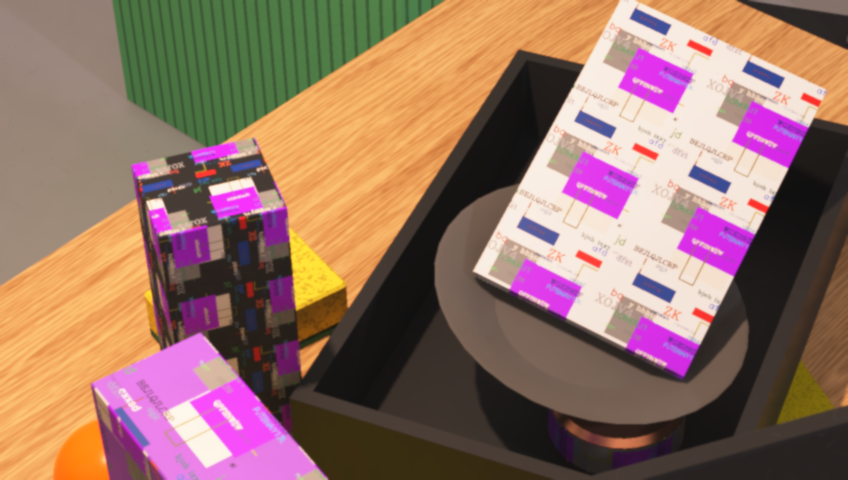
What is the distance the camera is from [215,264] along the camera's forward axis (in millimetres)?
1003

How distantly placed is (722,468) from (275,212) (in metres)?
0.50

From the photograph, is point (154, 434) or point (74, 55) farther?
point (74, 55)

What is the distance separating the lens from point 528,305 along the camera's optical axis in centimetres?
114.0

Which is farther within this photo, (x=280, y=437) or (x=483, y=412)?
(x=483, y=412)

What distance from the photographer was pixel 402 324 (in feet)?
3.94

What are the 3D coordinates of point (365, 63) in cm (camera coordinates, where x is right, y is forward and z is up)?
(-4.7, 144.5, 14.1)

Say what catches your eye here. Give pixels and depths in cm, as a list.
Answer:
- box (223, 263): 100.4 cm

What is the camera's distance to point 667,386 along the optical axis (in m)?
1.11

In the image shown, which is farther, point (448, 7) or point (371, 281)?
point (448, 7)

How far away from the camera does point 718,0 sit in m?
1.50

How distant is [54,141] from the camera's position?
8.463ft

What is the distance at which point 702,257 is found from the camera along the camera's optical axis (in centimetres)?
112.6

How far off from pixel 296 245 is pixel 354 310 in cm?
11.8

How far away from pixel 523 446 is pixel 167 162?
0.953ft

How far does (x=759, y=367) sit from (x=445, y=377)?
0.672 feet

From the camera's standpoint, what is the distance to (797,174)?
4.215 ft

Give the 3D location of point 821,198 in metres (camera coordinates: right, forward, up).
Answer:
(0.283, 1.290, 0.030)
